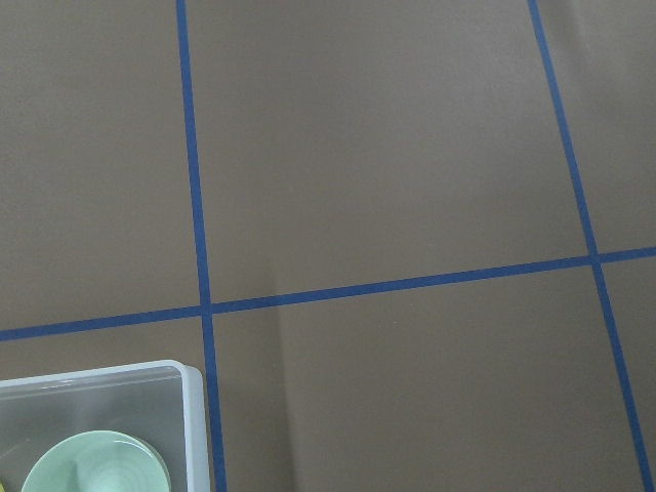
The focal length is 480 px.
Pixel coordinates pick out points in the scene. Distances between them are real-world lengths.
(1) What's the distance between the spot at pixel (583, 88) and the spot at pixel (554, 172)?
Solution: around 109 mm
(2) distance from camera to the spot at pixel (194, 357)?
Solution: around 451 mm
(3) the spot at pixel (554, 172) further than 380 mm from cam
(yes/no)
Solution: yes
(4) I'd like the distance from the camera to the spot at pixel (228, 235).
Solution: around 475 mm
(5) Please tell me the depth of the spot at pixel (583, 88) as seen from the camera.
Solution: around 531 mm
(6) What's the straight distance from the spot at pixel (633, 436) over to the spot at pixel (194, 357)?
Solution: around 434 mm
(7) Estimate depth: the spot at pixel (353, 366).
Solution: around 459 mm
